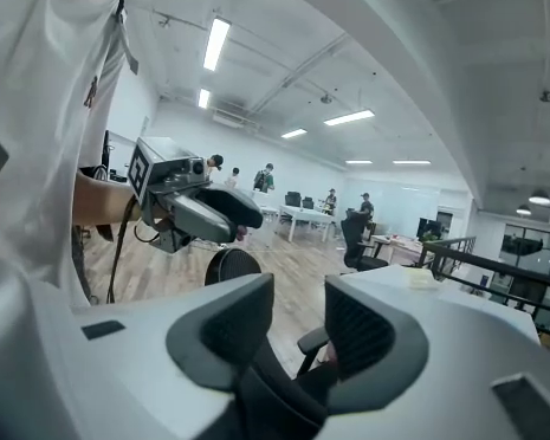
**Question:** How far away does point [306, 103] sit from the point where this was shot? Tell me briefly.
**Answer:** Roughly 13.6 feet.

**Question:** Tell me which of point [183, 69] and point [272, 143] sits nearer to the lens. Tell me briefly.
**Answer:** It looks like point [183, 69] is nearer.

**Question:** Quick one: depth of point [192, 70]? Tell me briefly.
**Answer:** The depth is 10.1 feet.

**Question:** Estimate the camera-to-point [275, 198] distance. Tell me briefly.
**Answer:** 20.9 feet, roughly.

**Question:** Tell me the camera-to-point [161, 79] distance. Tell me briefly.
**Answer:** I'd say 10.9 feet.

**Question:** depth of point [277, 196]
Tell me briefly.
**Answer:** Roughly 21.0 feet from the viewpoint.

